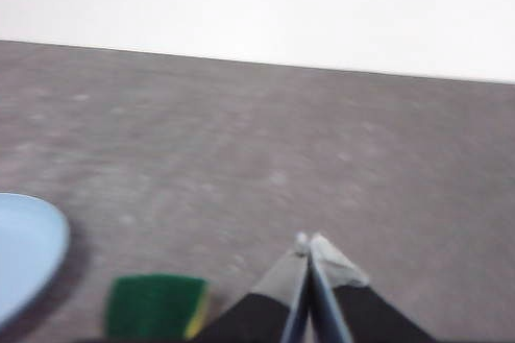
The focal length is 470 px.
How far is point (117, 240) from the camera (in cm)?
43.1
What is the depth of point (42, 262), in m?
0.394
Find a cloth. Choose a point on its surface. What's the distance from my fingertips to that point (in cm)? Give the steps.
Where the fingertips would meet: at (310, 249), depth ≈ 13.4 cm
Cloth: at (157, 304), depth ≈ 32.2 cm
Forward = object depth − fingertip depth = 32.2 − 13.4 = 18.8 cm
Right of the fingertips ≈ -10.4 cm
Down from the fingertips ≈ 7.4 cm
Total distance = √(forward² + right² + down²) = √(18.8² + (-10.4)² + 7.4²) = 22.7 cm
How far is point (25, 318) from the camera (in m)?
0.357
